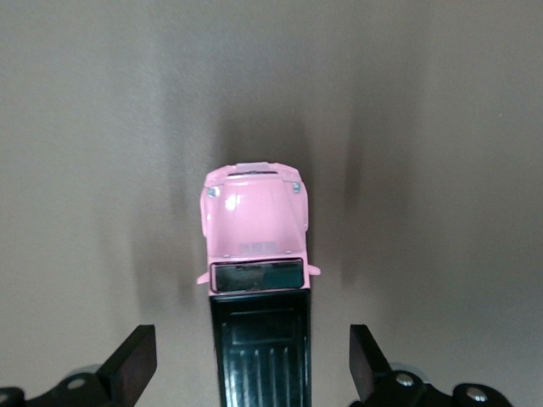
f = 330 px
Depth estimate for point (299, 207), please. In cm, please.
Roughly 14.6 cm.
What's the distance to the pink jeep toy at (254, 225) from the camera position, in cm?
The depth is 14.2 cm.
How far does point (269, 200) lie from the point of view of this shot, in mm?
Point (269, 200) sits about 141 mm away.
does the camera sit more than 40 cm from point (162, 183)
no
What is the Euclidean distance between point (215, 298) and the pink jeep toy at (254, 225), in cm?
Around 3.4 cm.
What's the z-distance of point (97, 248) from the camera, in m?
0.174 m, roughly.
